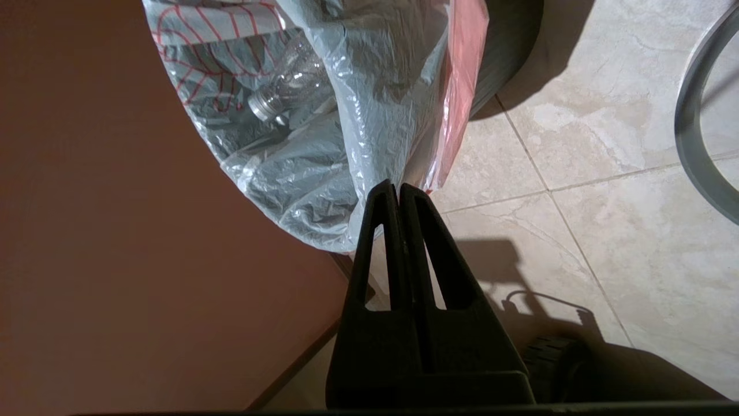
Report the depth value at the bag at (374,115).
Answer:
~163 mm
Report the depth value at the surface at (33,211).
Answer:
~676 mm
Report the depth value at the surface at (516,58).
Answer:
~360 mm
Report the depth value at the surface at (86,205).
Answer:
~723 mm
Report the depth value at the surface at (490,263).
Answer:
~629 mm
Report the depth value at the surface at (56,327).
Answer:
~673 mm
